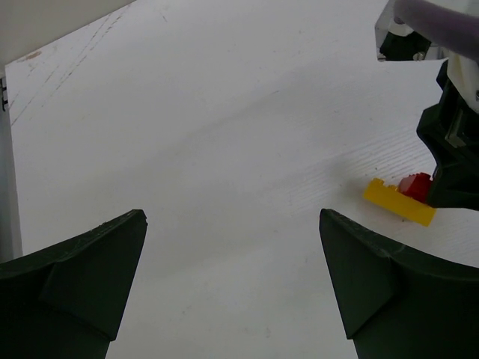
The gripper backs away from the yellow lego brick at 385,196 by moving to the left.
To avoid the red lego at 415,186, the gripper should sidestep left.
